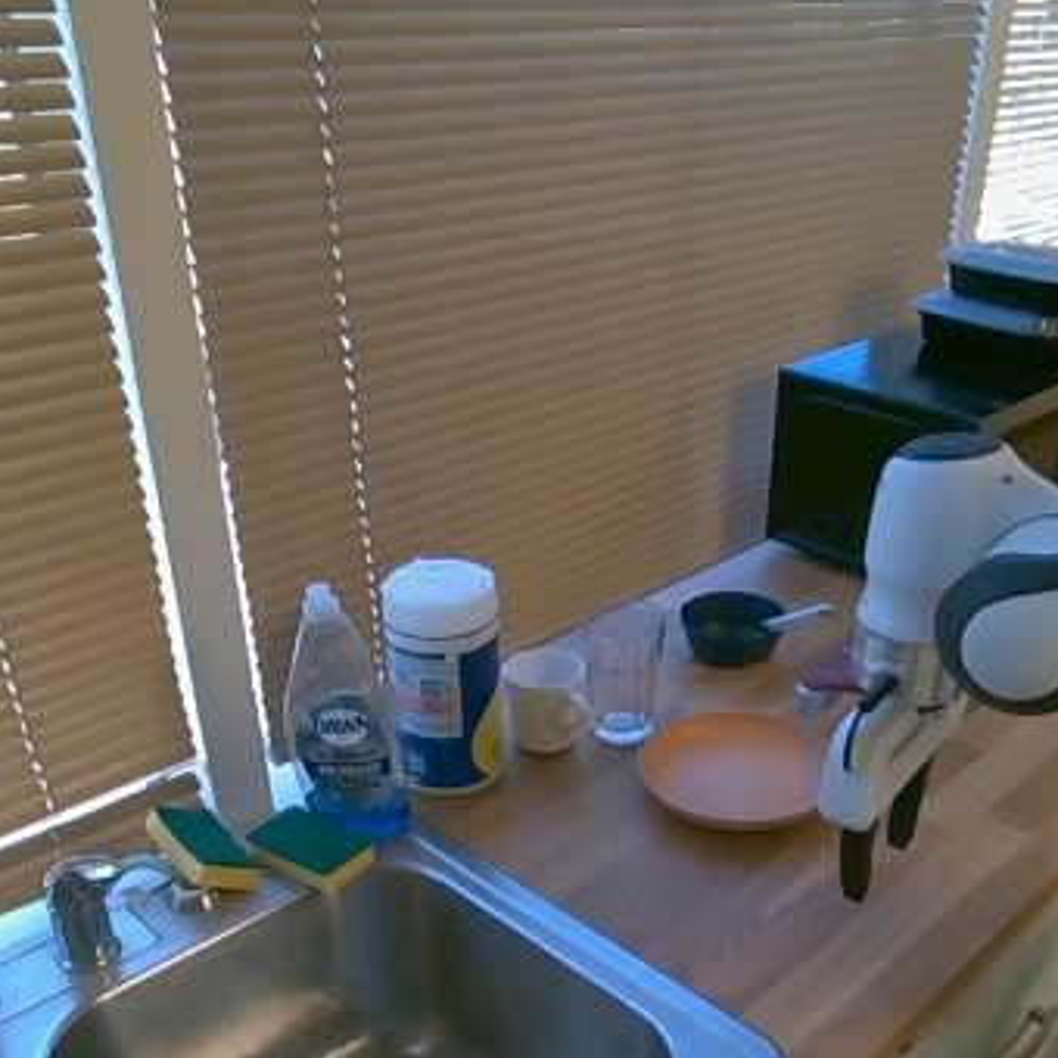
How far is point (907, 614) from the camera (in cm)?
84.5
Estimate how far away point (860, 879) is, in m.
0.94
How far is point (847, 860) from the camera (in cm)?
94.2
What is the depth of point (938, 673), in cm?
85.8
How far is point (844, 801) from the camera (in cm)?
86.4
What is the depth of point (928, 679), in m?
0.86
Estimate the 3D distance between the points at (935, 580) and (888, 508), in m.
0.06
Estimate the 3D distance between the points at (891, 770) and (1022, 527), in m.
0.19
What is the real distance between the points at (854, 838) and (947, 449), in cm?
29.0
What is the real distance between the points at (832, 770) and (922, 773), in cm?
15.4
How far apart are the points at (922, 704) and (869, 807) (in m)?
0.08
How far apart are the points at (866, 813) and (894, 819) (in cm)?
15.8
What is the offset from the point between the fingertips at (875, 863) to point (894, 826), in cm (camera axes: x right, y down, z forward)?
2.1, -2.8, 2.2
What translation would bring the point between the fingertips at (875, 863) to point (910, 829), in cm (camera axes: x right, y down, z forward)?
3.2, -2.6, 1.4
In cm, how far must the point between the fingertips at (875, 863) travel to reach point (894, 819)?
4.4
